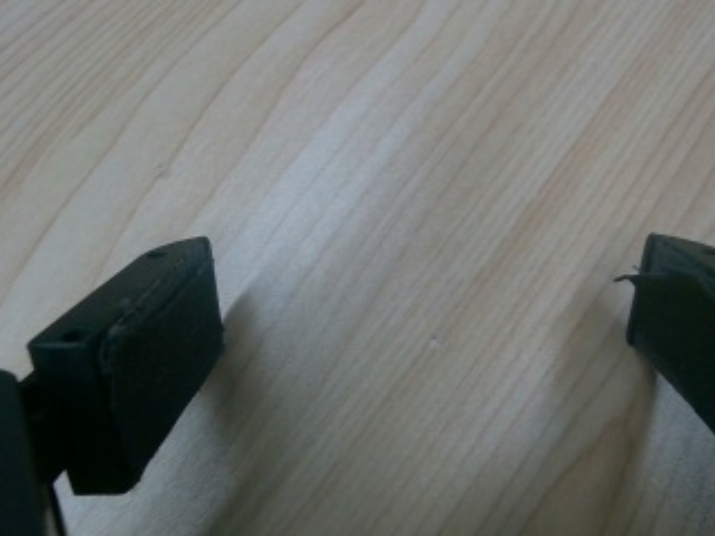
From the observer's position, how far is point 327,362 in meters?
0.099

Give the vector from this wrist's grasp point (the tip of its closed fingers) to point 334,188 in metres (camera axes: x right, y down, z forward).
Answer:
(-0.023, -0.020, 0.003)

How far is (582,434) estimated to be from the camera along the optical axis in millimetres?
90

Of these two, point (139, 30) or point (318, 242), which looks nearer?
point (318, 242)

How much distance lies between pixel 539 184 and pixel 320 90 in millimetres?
60

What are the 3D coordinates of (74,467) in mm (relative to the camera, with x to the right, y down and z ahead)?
(-36, 25, 64)

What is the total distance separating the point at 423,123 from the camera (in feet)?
0.391

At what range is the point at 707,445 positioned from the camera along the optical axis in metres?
0.088

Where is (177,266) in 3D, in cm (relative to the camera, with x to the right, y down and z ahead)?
(-2.9, 0.0, 8.0)

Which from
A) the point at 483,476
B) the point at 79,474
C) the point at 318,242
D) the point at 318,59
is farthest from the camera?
the point at 318,59

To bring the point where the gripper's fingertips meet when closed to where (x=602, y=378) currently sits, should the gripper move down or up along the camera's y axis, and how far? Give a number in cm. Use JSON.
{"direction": "down", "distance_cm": 2.0}

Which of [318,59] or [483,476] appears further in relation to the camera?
[318,59]

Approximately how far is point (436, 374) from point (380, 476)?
0.072ft

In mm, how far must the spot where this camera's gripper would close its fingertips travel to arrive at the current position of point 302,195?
35

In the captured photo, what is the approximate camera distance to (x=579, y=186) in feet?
0.360

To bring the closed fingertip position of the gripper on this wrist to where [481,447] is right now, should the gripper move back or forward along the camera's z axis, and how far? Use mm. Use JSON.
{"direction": "back", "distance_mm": 20}

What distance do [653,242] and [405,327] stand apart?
0.162 feet

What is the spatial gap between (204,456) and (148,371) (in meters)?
0.033

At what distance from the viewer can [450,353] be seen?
0.098m

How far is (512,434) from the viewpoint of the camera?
0.091m

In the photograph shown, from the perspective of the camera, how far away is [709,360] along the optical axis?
0.228 feet

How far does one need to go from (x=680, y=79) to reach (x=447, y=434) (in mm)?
108

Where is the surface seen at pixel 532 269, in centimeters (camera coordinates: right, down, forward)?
(3.8, 0.0, 10.3)

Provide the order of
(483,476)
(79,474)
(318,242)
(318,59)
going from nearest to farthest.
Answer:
(79,474) → (483,476) → (318,242) → (318,59)

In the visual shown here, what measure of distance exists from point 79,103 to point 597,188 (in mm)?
130

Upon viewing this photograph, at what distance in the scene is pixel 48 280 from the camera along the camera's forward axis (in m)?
0.110

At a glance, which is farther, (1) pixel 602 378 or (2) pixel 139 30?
(2) pixel 139 30
